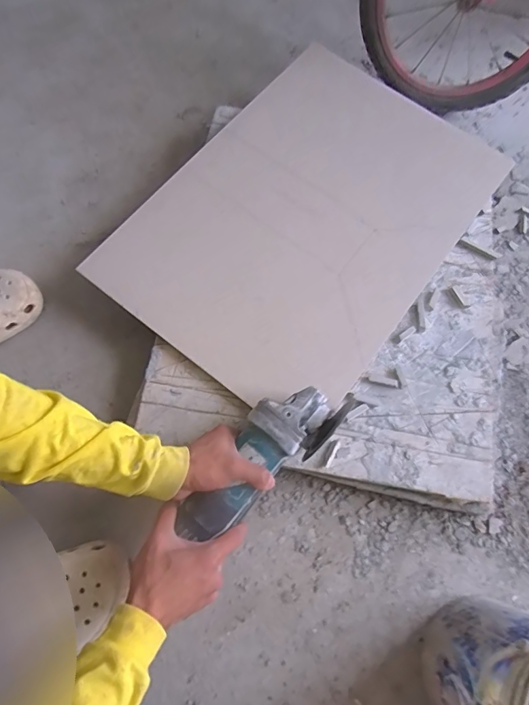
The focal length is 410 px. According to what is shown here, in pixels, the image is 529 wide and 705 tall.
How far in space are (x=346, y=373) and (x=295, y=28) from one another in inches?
33.67

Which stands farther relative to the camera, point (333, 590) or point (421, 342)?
point (421, 342)

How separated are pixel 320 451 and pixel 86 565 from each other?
0.314 m

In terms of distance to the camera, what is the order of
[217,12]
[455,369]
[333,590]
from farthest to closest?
[217,12]
[455,369]
[333,590]

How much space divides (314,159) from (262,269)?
0.664 feet

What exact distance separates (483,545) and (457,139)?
626 millimetres

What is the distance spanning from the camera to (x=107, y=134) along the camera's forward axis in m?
0.758

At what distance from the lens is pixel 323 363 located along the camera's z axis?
0.574 metres

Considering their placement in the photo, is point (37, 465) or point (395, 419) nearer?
point (37, 465)

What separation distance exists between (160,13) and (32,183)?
1.500 ft

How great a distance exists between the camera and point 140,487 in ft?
1.380

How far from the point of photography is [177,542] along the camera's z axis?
1.433ft

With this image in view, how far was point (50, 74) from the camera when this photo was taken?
787 mm

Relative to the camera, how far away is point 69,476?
394 mm

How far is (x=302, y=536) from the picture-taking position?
550mm

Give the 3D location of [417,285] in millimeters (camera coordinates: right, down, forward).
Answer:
(229, -100, 617)

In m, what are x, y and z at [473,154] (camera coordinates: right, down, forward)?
(0.343, -0.325, 0.678)

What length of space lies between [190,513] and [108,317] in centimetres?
34.5

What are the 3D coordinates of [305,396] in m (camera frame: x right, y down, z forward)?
(0.049, 0.053, 0.489)

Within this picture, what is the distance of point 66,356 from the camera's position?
62.1cm

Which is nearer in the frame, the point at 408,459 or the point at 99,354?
the point at 408,459

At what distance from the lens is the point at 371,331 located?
1.950 feet

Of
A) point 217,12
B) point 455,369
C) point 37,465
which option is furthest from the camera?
point 217,12
